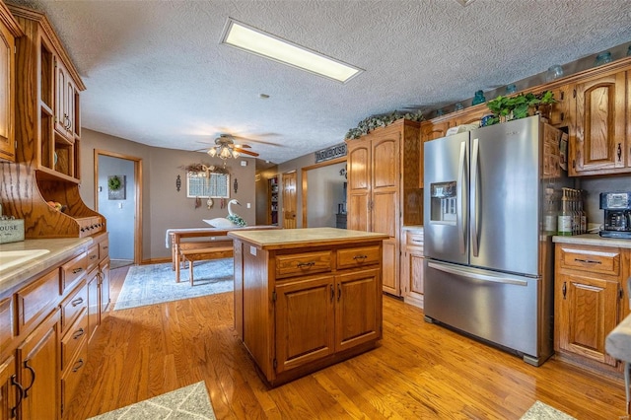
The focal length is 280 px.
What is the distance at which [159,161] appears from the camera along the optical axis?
5.52 meters

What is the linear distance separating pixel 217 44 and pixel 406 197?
7.95 ft

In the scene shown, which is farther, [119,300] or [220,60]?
[119,300]

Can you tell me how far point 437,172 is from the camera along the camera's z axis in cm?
258

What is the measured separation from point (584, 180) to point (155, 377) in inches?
143

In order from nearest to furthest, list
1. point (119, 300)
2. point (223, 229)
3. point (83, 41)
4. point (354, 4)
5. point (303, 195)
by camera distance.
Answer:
point (354, 4), point (83, 41), point (119, 300), point (223, 229), point (303, 195)

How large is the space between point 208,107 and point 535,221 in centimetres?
342

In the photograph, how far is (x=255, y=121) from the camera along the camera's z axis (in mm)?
3887

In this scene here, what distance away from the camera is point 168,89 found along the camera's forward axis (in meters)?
2.80

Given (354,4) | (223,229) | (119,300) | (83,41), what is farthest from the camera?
(223,229)

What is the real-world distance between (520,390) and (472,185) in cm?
143

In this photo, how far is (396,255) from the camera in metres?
3.32

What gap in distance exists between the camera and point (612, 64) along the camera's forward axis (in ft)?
6.23

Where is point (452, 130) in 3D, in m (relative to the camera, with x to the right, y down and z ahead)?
(1.31, -0.76, 2.65)

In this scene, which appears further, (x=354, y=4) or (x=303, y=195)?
(x=303, y=195)

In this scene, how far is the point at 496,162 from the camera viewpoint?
2137mm

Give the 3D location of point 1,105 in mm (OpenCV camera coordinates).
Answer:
(-1714, -573, 1507)

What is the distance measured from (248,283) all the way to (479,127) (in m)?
2.23

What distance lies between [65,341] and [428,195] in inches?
109

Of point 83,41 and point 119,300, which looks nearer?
point 83,41

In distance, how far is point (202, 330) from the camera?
2.52 metres

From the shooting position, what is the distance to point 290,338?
1.73 metres

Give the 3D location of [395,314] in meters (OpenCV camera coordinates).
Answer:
(0.85, 1.10, 2.92)
